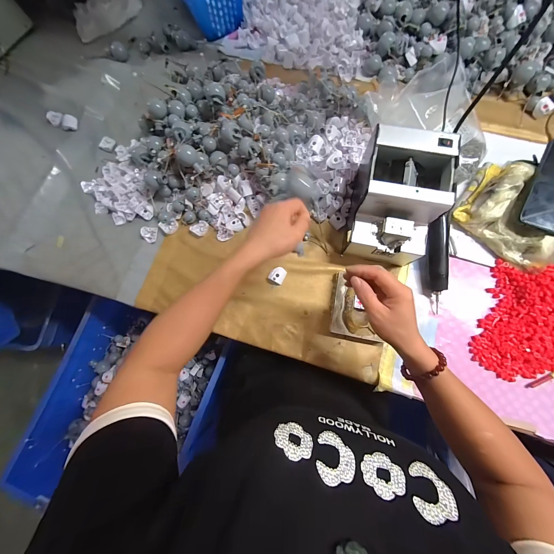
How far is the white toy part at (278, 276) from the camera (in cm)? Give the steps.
Endpoints: (282, 267), (272, 284)
True size ≈ 4.0 cm
Size in pixels = sqrt((282 - 272)^2 + (284 - 267)^2) = 20 px
Focal length ≈ 230 px
Depth = focal length * true size / size in pixels = 230 * 4.0 / 20 = 46.0 cm
